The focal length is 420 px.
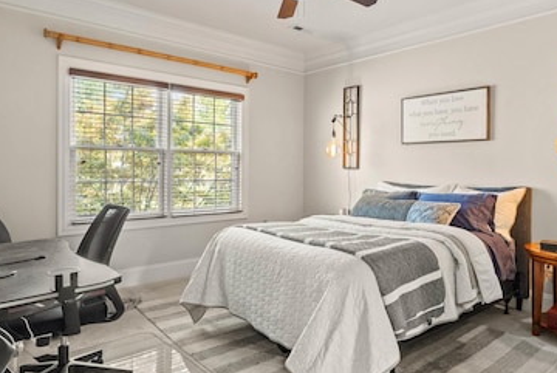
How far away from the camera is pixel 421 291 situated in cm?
246

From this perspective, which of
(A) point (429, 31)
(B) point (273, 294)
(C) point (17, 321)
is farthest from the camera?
(A) point (429, 31)

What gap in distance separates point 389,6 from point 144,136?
2747 mm

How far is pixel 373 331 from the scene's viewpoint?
2152 mm

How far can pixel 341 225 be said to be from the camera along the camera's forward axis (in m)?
3.49

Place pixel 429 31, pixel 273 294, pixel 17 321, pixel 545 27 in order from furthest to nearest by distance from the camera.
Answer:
pixel 429 31 → pixel 545 27 → pixel 273 294 → pixel 17 321

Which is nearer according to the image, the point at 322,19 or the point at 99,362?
the point at 99,362

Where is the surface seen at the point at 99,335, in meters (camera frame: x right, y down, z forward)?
(-1.23, 1.04, 3.17)

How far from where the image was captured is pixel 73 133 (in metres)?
4.10

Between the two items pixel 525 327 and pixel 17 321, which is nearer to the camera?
pixel 17 321

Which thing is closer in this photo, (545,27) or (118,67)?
(545,27)

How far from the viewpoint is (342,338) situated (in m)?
2.13

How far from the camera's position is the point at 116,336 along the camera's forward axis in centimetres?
315

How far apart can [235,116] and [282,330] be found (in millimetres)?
3108

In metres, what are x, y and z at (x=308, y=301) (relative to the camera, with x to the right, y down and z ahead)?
(0.18, 0.64, 2.36)

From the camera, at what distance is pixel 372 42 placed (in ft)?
15.4

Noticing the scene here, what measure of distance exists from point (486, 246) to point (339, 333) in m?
1.49

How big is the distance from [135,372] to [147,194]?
220cm

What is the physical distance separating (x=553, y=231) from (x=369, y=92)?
2.46 m

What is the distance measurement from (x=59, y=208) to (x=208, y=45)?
7.37 feet

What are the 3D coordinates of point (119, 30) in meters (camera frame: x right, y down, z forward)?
(-1.50, -1.52, 4.24)

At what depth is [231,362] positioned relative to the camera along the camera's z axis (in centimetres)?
267

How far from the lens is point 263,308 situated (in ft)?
8.90
